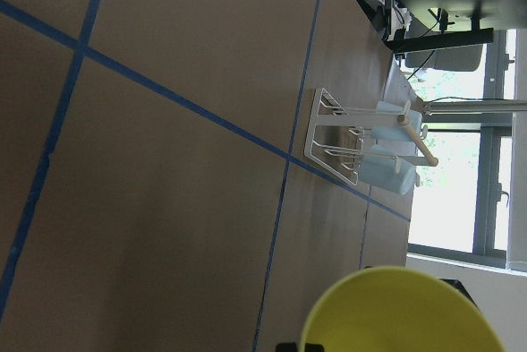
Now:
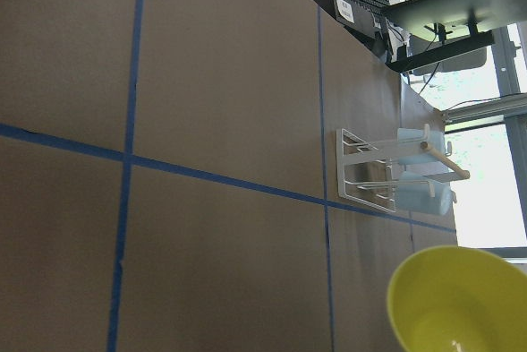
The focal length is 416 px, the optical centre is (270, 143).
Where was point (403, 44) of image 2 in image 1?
[403, 27]
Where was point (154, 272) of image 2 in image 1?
[87, 177]
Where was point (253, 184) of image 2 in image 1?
[217, 117]
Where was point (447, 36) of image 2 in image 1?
[448, 27]
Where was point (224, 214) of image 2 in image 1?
[178, 138]
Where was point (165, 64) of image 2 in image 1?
out of view
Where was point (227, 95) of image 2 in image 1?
[208, 16]
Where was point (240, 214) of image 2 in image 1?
[196, 143]
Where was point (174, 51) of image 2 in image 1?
out of view
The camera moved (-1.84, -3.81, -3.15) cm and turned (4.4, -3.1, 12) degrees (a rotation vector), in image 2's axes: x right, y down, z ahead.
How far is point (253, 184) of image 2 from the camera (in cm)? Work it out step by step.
Match in image 1: (217, 117)
Lens distortion: small
With the camera's turn undone = (217, 117) rotated by (-4.4, 3.1, -12) degrees = (239, 158)
Shift in y = 158 − 184 = -26 px
Pixels from centre = 158 − 143 = 15 px
Depth = (focal length × move down − pixels from centre × move ahead) ÷ shift = (416 × (-3.81) − 15 × (-3.15)) ÷ (-26) = (-1584.96 − (-47.25)) ÷ (-26) = -1537.71 ÷ (-26) = 59.1 cm
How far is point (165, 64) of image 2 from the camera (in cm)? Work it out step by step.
Match in image 1: out of view, so can't triangulate
Depth ≈ 49.6 cm
